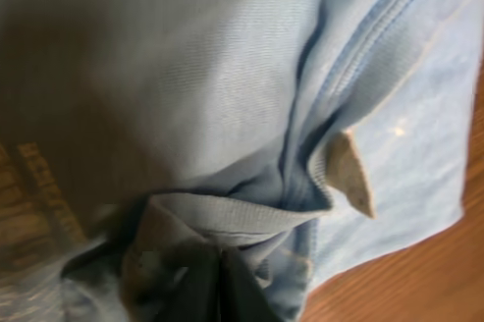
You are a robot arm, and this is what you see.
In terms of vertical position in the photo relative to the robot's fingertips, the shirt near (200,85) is further up.
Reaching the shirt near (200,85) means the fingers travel 0.5 cm left, 4.7 cm up and 1.9 cm forward.
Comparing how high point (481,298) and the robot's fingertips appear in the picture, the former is lower.
